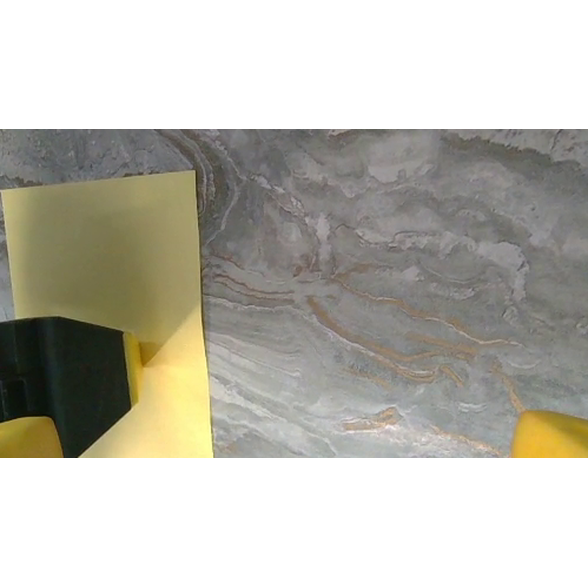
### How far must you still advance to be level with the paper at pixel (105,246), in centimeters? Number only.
16.1

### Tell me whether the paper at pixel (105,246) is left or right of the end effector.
left

